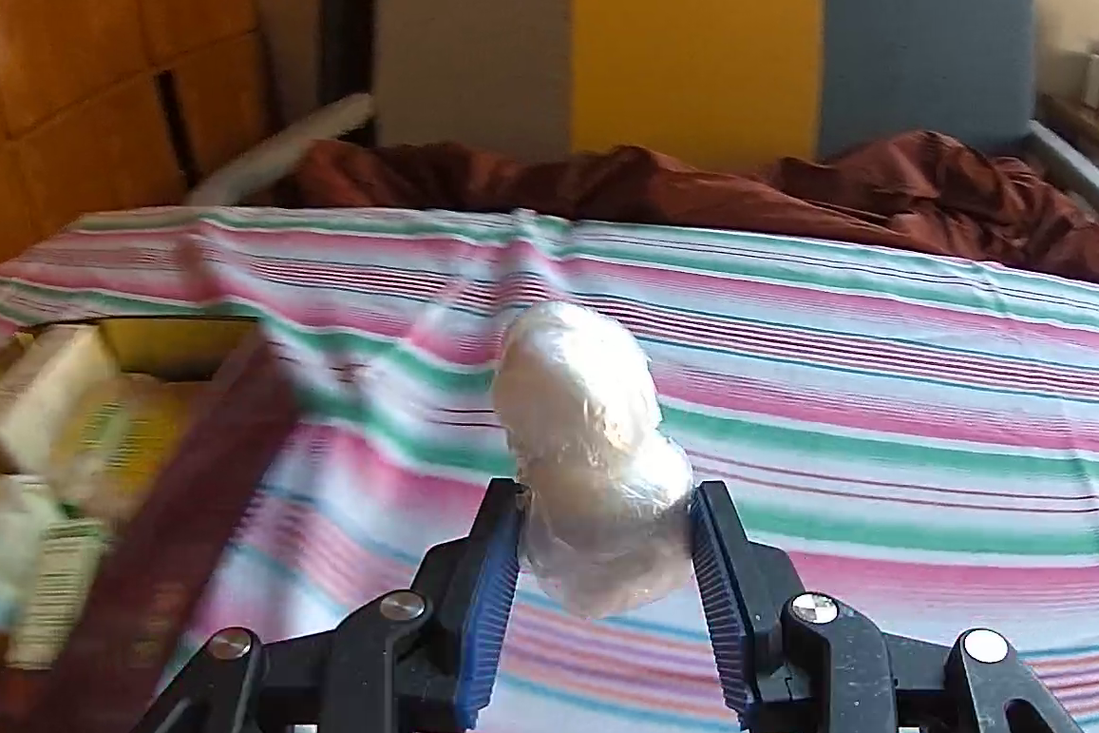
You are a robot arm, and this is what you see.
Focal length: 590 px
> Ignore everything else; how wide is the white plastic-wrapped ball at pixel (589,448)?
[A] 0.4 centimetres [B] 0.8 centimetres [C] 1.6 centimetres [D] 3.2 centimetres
[D]
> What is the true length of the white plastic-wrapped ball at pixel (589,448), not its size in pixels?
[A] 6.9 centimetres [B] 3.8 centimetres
[A]
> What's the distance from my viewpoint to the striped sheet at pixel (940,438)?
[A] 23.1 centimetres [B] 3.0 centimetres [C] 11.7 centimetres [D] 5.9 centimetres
[A]
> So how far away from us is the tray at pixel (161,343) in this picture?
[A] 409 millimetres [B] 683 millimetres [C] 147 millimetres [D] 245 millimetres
[D]
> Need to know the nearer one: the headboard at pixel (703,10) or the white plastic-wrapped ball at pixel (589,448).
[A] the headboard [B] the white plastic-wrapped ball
[B]
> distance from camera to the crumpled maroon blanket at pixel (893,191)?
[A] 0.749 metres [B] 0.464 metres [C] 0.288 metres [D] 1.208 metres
[B]
